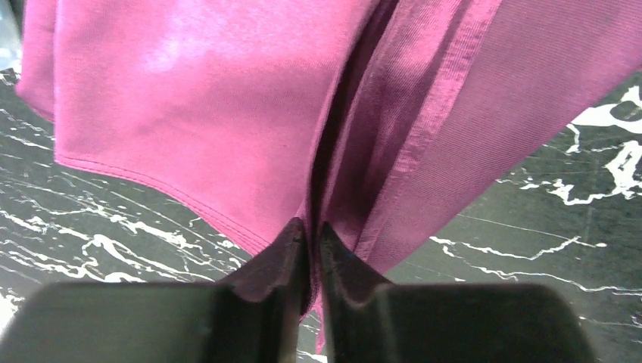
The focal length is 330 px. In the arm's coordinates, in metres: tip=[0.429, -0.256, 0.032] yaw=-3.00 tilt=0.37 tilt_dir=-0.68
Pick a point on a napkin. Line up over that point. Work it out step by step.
Napkin: at (189, 98)
Spot straight below the gripper: (314, 211)
Error right in the image ≈ -0.055 m
Error up in the image ≈ 0.050 m
Image right, in the arm's axes = (cos(yaw), sin(yaw)) = (cos(-3.00), sin(-3.00)) = (-0.990, -0.141)
Image up, in the arm's axes = (-sin(yaw), cos(yaw)) = (0.141, -0.990)
Move = error right * image right + error up * image up = -0.055 * (-0.990, -0.141) + 0.050 * (0.141, -0.990) = (0.061, -0.042) m
Goal = tip + move = (0.429, -0.256) + (0.061, -0.042) = (0.490, -0.298) m
Length of the move = sqrt(0.061^2 + (-0.042)^2) = 0.074 m
Lined up already (within 0.02 m)? 0.074 >= 0.02, so no
